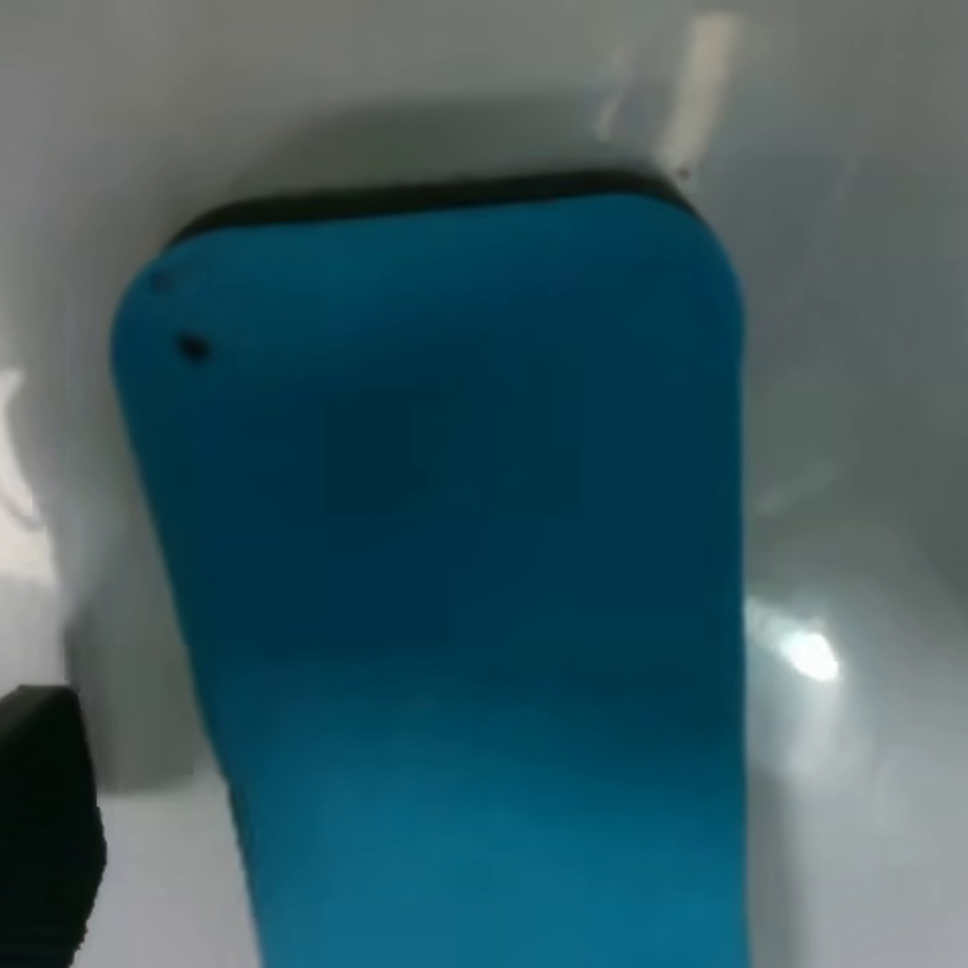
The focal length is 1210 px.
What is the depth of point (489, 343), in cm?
10.2
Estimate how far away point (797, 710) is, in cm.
13.2
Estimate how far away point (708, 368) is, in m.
0.105
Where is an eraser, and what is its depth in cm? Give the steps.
Location: (440, 585)
Opposite edges: (170, 575), (740, 571)
Size in the image = sqrt((740 - 170)**2 + (575 - 571)**2) = 570 px
Real size ~ 5.1 cm
Distance = focal length * real size / size in the image = 1210 * 5.1 / 570 = 10.8 cm
